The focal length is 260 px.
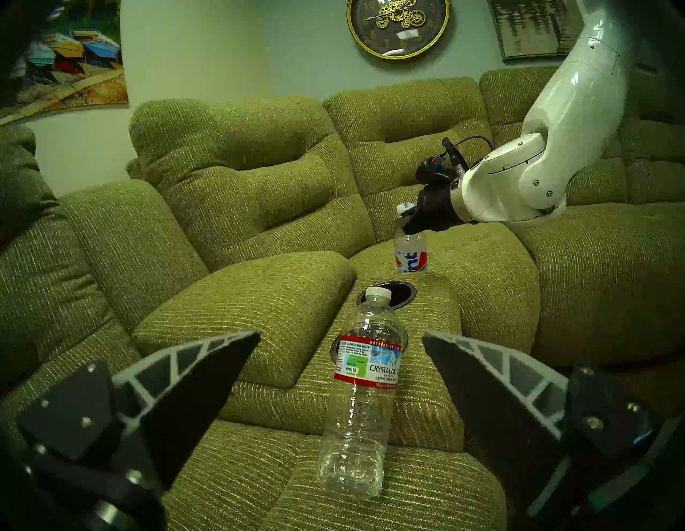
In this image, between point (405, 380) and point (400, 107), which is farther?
point (400, 107)

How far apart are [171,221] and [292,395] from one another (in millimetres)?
606

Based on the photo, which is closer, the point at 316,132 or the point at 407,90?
the point at 316,132

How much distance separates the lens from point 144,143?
625 millimetres

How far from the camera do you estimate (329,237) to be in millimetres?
883

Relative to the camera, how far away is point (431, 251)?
0.773 metres

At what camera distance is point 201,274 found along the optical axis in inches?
27.04

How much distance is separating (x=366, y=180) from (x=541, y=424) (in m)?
1.065

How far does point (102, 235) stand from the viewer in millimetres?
494

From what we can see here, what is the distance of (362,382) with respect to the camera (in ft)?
0.714

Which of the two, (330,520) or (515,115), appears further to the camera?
(515,115)

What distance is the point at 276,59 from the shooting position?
159.9 centimetres

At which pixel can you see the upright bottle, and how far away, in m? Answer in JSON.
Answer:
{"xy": [411, 249], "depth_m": 0.460}

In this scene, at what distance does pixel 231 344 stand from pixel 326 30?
2017 mm

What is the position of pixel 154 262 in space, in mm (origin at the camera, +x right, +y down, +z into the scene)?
(-447, -4, 581)

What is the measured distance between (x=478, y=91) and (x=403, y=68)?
57.2cm

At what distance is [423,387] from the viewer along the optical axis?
0.878 ft

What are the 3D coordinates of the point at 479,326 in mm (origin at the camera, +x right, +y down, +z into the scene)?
(305, 137, 551)
